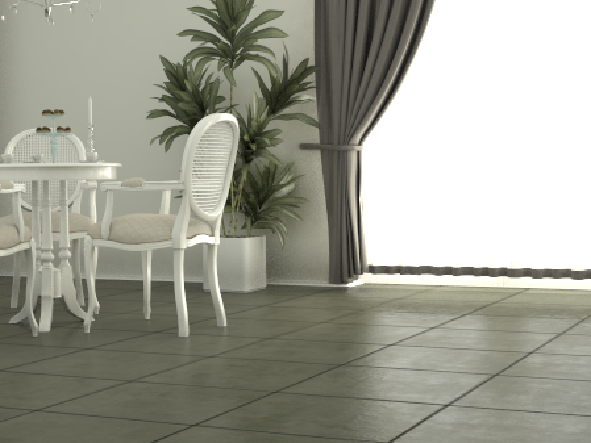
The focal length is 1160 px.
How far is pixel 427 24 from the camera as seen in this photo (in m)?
7.33

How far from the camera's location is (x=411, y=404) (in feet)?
12.6

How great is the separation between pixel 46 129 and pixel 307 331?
5.49ft

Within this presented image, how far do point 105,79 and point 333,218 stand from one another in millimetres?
2179

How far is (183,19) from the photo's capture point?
8295mm

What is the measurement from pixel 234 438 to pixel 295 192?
4718 millimetres

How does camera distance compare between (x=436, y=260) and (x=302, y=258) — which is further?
(x=302, y=258)

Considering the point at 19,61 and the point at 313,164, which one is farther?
the point at 19,61

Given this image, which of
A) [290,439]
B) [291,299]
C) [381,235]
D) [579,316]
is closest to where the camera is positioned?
[290,439]

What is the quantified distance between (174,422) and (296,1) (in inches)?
192

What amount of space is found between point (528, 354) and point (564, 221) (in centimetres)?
253

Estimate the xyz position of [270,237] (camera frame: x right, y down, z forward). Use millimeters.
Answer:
(-176, 108, 8091)

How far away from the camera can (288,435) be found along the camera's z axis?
3.38 m

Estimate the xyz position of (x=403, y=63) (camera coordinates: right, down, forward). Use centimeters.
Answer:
(69, -101, 743)

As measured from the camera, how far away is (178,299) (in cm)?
551

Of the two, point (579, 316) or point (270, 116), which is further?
point (270, 116)

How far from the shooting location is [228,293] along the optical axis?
294 inches

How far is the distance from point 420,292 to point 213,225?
6.81ft

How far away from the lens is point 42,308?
580 cm

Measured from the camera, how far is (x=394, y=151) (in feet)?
25.1

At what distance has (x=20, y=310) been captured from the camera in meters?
6.61

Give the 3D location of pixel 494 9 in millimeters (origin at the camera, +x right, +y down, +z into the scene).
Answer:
(1246, -1332, 7299)

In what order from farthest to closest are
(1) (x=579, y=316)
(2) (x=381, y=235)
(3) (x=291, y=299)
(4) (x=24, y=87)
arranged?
(4) (x=24, y=87) → (2) (x=381, y=235) → (3) (x=291, y=299) → (1) (x=579, y=316)
